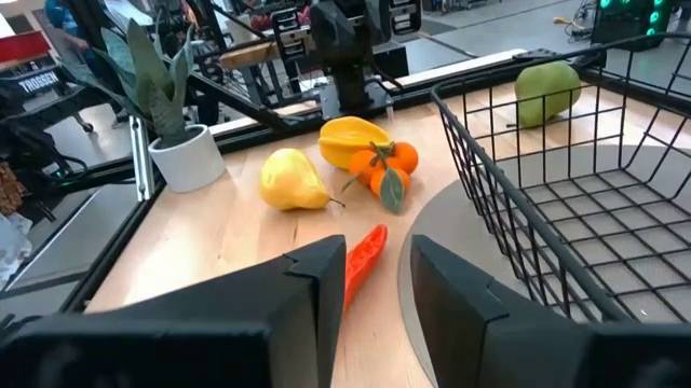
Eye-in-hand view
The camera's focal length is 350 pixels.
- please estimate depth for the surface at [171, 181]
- 536 mm
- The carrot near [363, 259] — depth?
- 295 mm
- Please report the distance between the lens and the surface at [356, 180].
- 434 mm
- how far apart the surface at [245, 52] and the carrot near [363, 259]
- 1756 mm
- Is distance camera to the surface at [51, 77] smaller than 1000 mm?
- yes
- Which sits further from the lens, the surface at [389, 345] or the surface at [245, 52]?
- the surface at [245, 52]
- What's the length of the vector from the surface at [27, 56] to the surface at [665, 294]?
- 3973 mm
